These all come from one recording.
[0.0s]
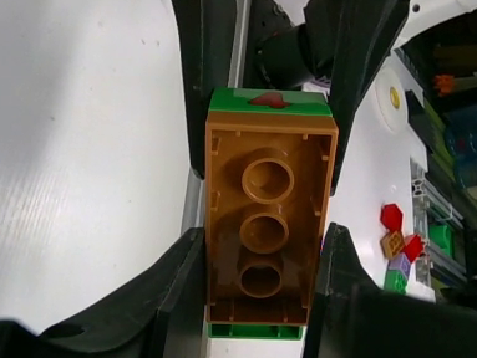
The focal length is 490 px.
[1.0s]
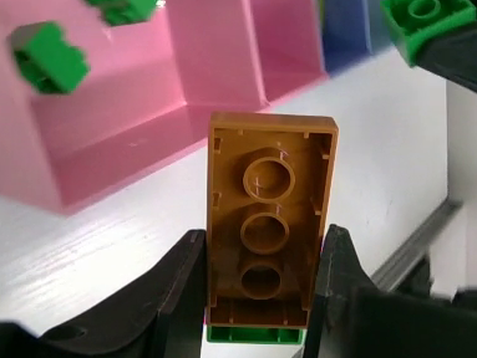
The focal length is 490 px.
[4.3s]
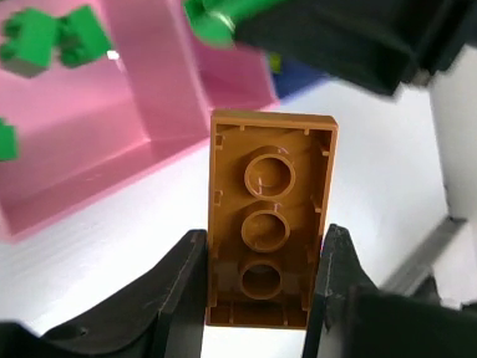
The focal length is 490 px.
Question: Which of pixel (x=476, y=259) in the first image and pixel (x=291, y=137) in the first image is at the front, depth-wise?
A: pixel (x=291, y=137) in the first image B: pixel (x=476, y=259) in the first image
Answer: A

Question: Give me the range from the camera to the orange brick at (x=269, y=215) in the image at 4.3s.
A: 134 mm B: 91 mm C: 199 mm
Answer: A

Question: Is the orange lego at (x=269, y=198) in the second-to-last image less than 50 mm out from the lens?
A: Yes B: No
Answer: B

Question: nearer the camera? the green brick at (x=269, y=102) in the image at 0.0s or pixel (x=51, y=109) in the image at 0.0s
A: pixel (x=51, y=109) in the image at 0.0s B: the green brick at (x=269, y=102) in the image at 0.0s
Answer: B

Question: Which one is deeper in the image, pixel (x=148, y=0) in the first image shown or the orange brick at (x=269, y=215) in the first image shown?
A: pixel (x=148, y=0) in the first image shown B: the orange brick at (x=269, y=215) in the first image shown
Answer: A

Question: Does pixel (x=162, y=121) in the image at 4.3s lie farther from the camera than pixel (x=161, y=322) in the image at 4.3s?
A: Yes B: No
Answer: A

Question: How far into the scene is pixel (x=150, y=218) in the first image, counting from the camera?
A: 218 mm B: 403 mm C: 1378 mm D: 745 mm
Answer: B

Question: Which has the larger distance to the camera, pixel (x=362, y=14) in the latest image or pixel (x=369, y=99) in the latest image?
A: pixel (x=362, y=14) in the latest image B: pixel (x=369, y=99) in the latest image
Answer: B

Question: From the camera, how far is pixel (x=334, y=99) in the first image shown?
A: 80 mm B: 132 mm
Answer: B

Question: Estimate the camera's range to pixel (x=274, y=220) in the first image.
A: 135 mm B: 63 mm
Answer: A

